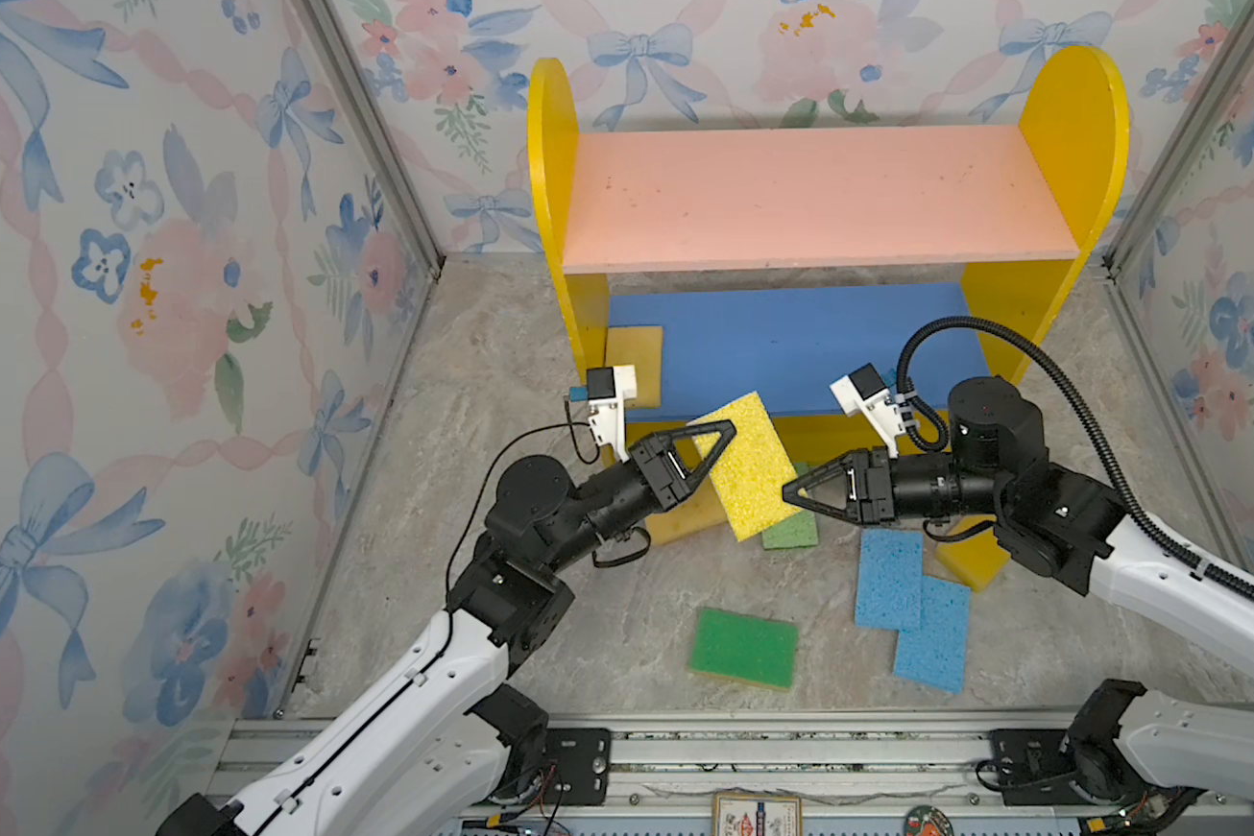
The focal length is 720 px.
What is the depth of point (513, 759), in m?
0.643
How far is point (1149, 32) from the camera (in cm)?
95.5
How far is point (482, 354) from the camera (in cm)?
110.7
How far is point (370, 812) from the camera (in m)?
0.468
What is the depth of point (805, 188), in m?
0.728
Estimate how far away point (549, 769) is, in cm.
75.3
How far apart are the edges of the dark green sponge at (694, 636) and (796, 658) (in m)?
0.119
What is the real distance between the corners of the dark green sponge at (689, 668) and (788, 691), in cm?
11.4
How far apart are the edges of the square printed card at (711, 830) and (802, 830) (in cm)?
9.0
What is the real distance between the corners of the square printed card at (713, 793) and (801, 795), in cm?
8.8
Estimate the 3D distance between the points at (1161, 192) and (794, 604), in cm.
84.6
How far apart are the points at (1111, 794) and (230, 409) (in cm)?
96.0
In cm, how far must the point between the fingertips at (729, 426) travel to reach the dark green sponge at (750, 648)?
30.1
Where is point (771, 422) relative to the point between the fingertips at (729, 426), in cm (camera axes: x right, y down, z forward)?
4.0, -0.4, -0.4
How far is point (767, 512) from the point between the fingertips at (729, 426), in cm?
8.8
